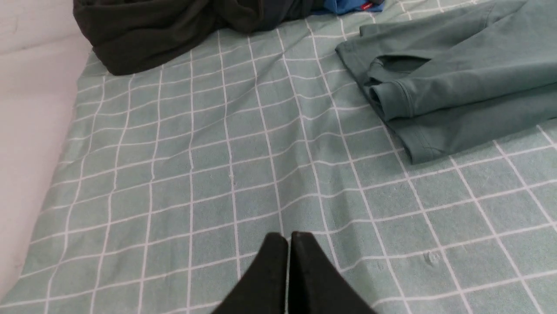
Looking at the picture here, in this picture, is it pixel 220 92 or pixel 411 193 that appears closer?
pixel 411 193

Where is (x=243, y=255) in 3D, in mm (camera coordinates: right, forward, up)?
(-35, 377, -90)

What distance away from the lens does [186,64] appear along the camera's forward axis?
0.614m

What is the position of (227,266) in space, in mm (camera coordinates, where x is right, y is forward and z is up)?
(-50, 373, -99)

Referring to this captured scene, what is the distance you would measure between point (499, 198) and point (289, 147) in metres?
0.216

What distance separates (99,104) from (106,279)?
0.303 metres

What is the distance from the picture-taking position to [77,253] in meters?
0.416

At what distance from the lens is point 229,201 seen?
42.3 cm

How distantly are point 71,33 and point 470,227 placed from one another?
813 millimetres

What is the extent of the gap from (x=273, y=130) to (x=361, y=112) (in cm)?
10.9

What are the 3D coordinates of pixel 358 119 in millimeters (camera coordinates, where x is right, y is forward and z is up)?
(92, 462, 50)

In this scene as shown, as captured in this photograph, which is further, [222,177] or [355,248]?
[222,177]

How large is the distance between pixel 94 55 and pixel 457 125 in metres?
0.604

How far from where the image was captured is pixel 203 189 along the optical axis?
441 millimetres

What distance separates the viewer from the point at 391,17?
0.579m

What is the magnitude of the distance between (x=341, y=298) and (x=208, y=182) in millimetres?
379

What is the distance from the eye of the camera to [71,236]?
17.15 inches

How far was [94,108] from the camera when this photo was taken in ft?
1.912

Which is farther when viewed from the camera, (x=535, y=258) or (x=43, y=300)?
(x=43, y=300)

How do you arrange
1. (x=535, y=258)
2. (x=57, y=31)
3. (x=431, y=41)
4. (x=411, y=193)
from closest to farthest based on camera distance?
(x=535, y=258) < (x=411, y=193) < (x=431, y=41) < (x=57, y=31)

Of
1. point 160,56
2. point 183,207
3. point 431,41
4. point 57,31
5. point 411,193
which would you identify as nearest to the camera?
point 411,193

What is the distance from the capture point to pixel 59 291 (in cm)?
38.8

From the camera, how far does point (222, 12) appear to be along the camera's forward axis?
61.4cm
